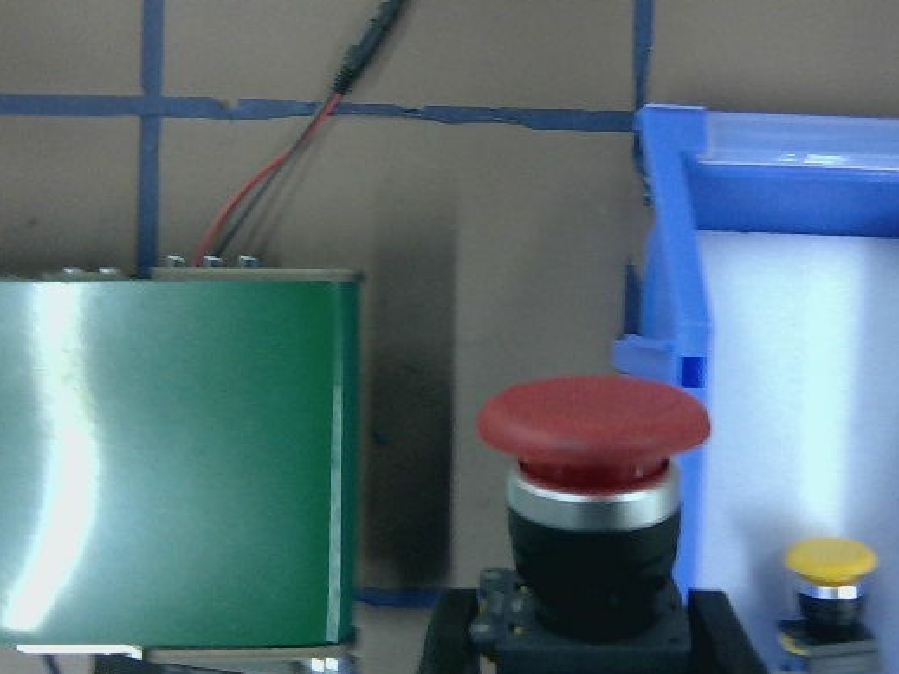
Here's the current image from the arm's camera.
### If the yellow-capped button seen at 827,560 is to end up where the red-capped button seen at 581,434 is now, must it go left or right in the camera view?
left

### If the red-capped button seen at 581,434 and the yellow-capped button seen at 827,560 traded places, would the red-capped button seen at 581,434 then be on the left or right of the yellow-capped button seen at 827,560 in the photo?
right

### Does reaching the red-capped button seen at 581,434 with the camera take a longer move than reaching the yellow-capped button seen at 827,560?
no

### Which of the yellow-capped button seen at 827,560 or the red-capped button seen at 581,434 could a straight wire from the camera reach only using the longer length?
the yellow-capped button

